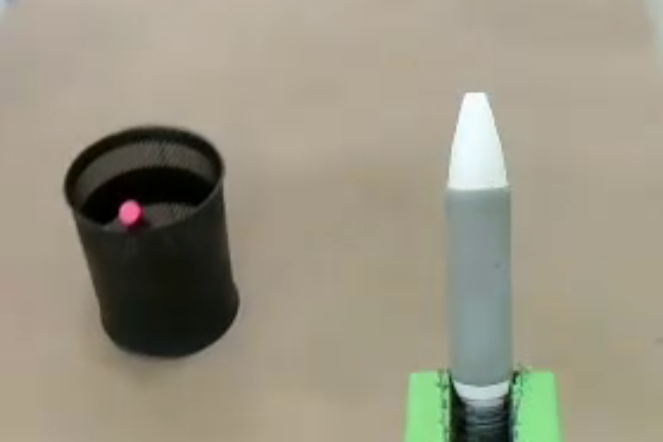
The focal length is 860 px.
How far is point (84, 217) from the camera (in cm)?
38.7
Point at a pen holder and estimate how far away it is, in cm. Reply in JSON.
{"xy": [162, 181], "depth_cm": 45.5}
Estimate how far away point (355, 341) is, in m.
0.471
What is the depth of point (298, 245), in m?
0.523
